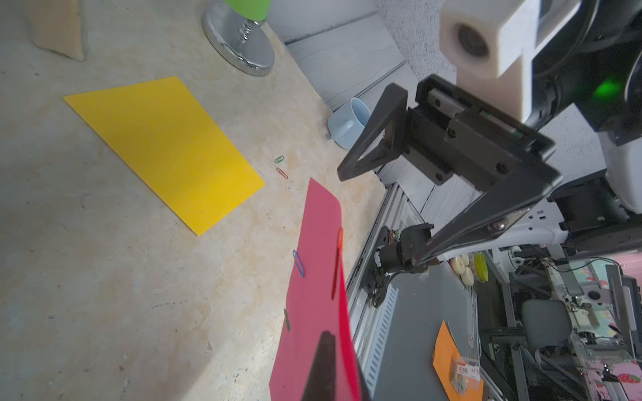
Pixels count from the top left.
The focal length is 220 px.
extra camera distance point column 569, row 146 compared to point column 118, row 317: 0.31 metres.
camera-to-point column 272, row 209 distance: 0.40 metres.
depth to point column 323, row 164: 0.54 metres.
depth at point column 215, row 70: 0.42 metres.
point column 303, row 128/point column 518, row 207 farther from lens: Point column 303, row 128.
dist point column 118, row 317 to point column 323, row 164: 0.43 metres.
